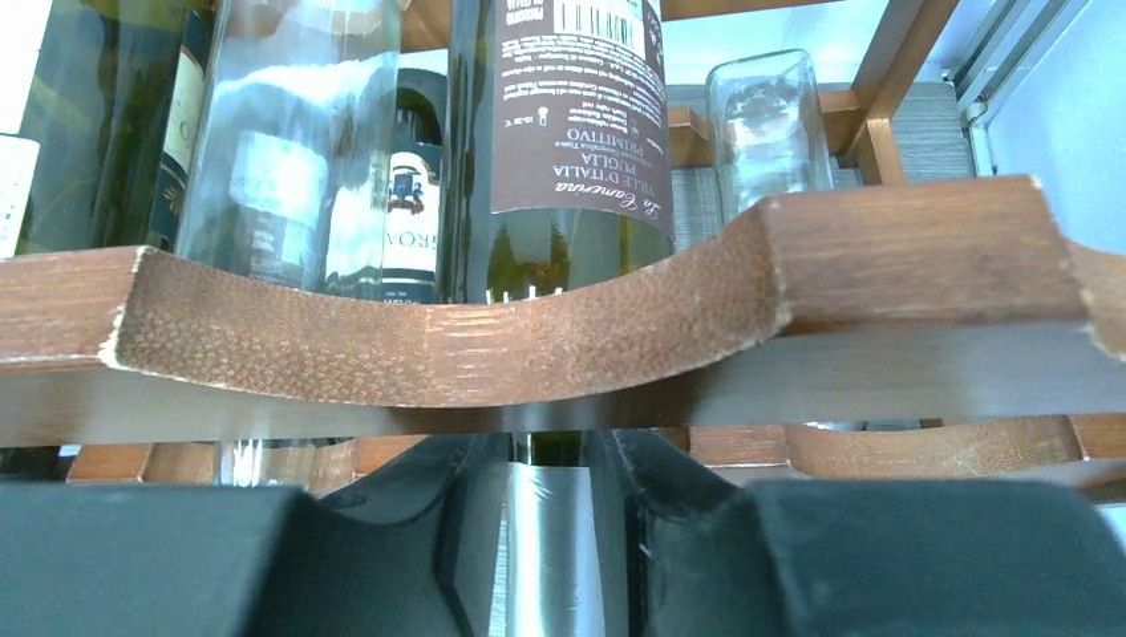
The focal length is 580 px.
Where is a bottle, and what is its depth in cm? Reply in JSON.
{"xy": [557, 178], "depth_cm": 14.6}
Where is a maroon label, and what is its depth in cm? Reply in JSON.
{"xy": [580, 113], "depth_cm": 15.2}
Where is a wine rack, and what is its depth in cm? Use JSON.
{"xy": [896, 299], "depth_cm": 5.2}
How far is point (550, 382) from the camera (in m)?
0.075
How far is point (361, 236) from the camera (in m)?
0.209
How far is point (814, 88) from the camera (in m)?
0.293
